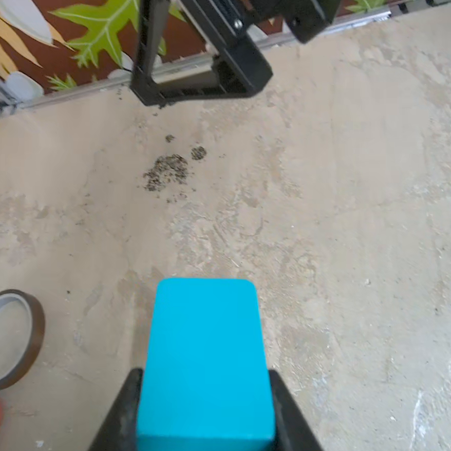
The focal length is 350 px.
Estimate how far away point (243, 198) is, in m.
0.363
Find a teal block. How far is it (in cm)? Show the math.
Position in the image: (206, 425)
Edge pixels: (141, 393), (270, 393)
Apparent size = 270 - 141 = 129 px
Physical size: about 3.0 cm
Depth = focal length * physical size / apparent size = 350 * 3.0 / 129 = 8.1 cm
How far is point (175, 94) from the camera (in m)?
0.176
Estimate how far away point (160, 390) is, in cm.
8.0
